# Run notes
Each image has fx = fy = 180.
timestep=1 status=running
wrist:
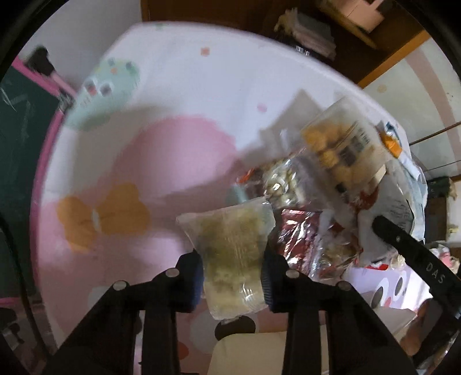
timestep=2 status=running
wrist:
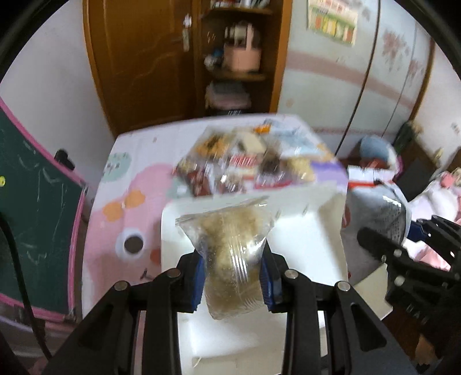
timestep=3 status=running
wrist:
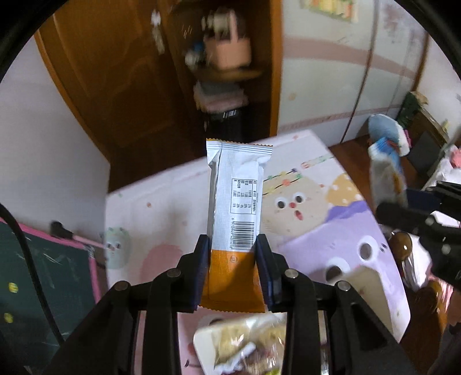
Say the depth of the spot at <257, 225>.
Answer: 11.5 centimeters
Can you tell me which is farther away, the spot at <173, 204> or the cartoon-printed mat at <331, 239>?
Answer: the spot at <173, 204>
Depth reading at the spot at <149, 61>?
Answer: 84.2 centimeters
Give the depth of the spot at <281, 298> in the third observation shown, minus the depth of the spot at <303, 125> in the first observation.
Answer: -10.1 centimeters
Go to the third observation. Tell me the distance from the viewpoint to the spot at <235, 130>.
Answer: 112.4 centimeters
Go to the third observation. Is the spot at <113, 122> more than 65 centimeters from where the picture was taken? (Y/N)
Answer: Y
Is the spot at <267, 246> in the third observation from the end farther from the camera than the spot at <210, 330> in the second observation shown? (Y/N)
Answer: N
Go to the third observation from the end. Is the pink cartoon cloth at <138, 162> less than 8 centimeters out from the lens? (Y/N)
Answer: N
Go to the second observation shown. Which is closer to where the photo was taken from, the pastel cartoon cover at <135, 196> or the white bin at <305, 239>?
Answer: the white bin
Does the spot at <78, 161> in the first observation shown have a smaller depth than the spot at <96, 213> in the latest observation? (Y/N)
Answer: Y
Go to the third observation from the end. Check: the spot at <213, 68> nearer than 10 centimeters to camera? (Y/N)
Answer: N
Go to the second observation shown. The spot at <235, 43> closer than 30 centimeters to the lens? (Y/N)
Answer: N
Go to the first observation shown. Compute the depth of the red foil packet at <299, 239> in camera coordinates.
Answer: 11.8 centimeters
